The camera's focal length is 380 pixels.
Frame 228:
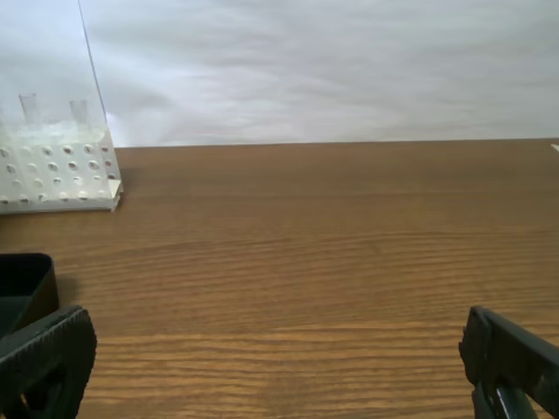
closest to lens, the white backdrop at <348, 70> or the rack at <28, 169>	The rack
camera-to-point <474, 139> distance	66 centimeters
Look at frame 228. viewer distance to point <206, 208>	46 centimeters
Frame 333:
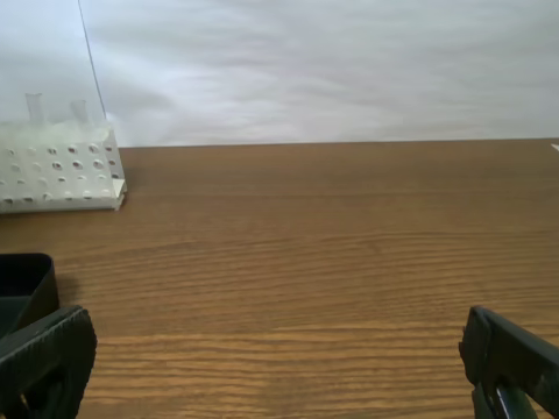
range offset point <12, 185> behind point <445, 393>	17 centimeters
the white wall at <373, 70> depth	58 centimeters
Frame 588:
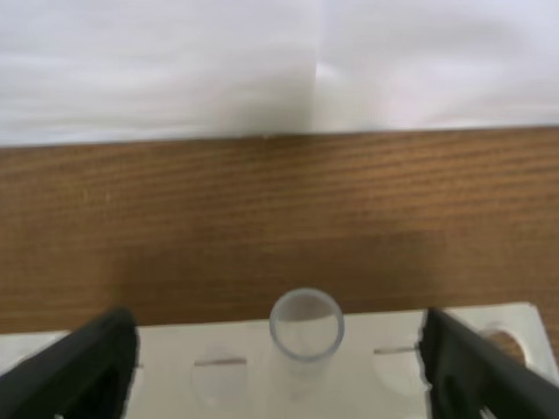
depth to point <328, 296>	21 centimeters
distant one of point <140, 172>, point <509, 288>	Point <140, 172>
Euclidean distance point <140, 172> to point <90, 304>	9 centimeters
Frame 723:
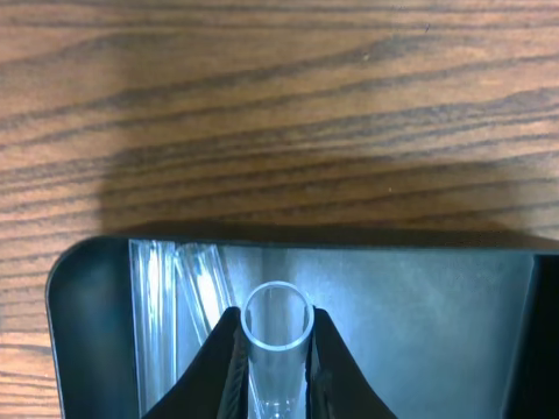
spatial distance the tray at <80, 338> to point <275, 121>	10 centimeters
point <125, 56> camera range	14 centimeters
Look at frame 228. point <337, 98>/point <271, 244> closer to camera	Point <271, 244>
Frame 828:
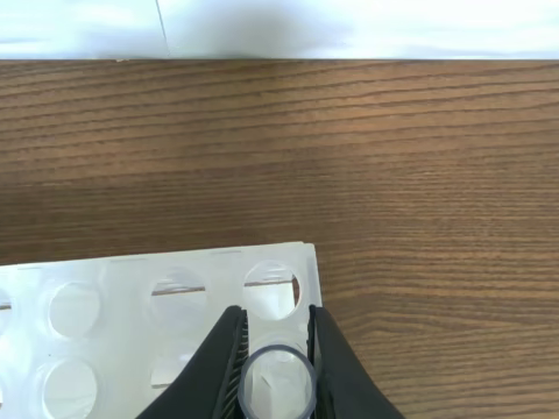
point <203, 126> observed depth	24 centimeters
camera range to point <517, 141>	26 centimeters
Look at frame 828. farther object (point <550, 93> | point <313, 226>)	Point <550, 93>
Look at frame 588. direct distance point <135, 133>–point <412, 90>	19 centimeters
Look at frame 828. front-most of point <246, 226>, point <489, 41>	Point <246, 226>
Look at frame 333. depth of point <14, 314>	31 centimeters
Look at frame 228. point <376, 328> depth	31 centimeters
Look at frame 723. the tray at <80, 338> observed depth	13 centimeters
